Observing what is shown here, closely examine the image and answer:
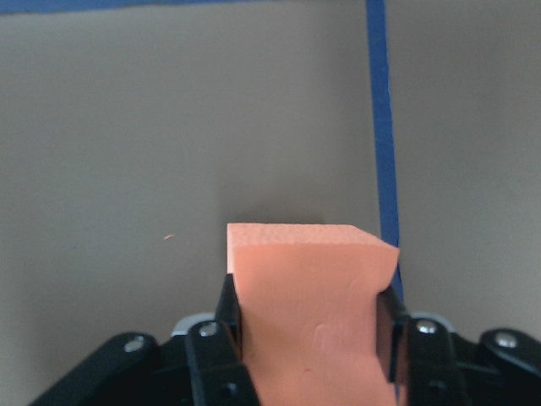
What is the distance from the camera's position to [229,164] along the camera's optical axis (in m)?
0.19

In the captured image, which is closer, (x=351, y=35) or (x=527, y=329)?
(x=351, y=35)

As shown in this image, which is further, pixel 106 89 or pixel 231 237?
pixel 106 89

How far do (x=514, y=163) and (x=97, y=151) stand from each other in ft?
0.68

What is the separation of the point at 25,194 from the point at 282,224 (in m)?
0.12

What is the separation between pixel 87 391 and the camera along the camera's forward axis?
0.287ft

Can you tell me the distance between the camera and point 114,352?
0.10 m

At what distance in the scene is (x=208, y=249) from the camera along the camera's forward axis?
0.19 m

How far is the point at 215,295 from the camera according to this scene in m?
0.19

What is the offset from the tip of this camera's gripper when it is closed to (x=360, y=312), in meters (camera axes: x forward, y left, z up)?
(-0.022, -0.017, 0.000)

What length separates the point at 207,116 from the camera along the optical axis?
187 millimetres

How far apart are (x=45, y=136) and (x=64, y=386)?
0.425ft

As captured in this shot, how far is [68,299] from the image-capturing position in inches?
7.38

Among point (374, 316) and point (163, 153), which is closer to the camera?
point (374, 316)

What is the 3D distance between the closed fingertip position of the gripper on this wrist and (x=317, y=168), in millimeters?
66

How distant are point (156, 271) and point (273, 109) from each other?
9.6cm

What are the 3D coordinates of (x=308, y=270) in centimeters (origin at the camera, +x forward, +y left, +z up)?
(13.4, -1.1, -2.3)

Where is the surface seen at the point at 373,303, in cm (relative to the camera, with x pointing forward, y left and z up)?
(13.7, -3.3, -3.5)

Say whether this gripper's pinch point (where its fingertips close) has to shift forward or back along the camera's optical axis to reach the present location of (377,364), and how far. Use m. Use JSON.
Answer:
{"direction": "back", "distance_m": 0.022}

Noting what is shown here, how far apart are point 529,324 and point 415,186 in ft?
0.33

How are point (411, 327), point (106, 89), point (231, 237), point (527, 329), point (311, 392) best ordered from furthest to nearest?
point (527, 329) > point (106, 89) > point (231, 237) > point (311, 392) > point (411, 327)

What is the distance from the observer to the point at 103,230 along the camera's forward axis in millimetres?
186

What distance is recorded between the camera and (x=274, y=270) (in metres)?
0.13

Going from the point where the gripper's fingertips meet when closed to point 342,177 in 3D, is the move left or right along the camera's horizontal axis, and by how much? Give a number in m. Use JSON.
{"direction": "right", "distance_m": 0.021}

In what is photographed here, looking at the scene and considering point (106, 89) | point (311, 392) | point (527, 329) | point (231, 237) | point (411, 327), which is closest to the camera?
point (411, 327)

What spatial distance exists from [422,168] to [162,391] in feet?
0.52

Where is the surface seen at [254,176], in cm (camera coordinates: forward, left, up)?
(19.2, 1.1, 1.2)
